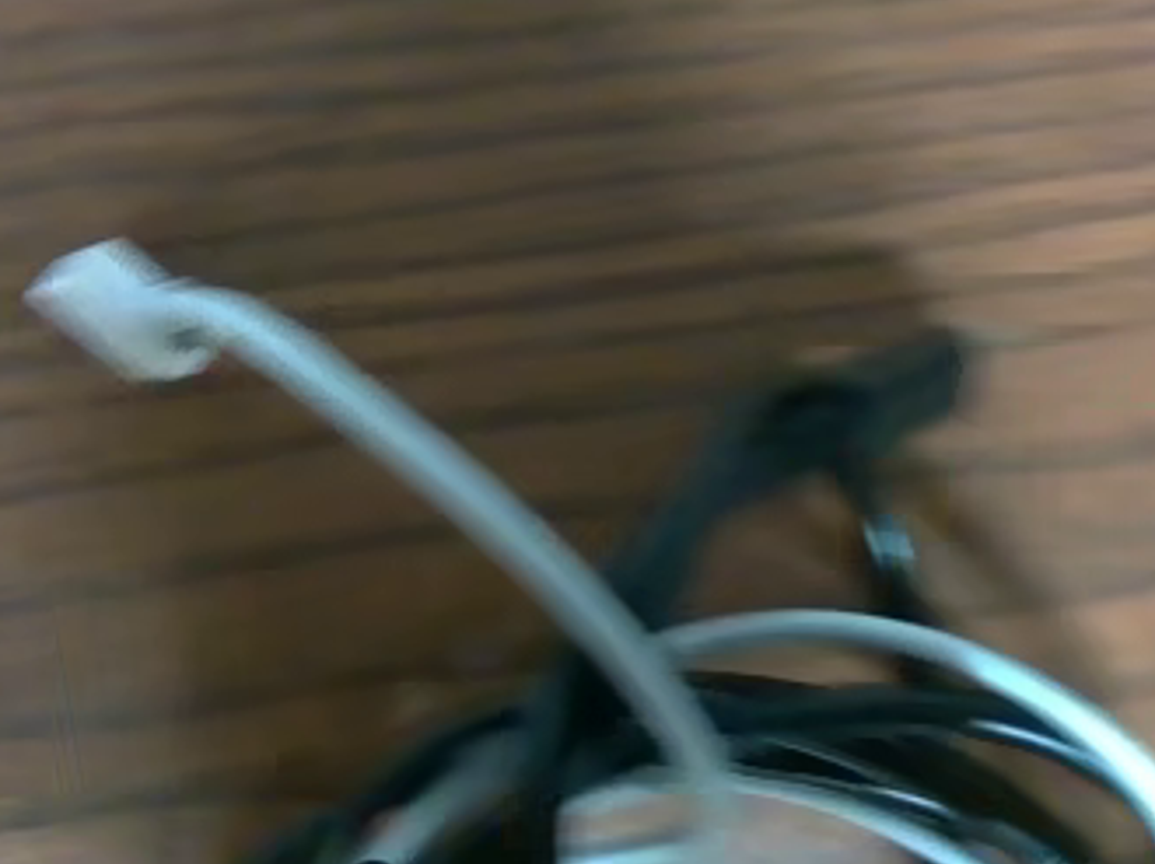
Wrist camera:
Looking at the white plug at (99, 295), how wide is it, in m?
0.012 metres.
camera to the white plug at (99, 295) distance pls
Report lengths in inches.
5.0 inches.
